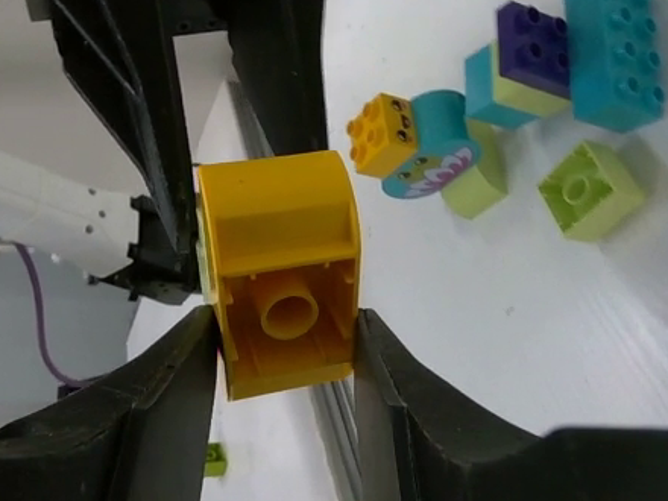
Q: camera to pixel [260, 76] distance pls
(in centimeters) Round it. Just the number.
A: 16
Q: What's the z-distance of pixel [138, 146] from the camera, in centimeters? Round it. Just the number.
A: 16
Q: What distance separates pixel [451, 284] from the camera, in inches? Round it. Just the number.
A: 14
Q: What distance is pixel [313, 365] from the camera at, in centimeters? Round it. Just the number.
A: 14
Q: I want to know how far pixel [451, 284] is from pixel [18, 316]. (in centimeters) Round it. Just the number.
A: 205
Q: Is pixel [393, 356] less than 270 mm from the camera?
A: yep
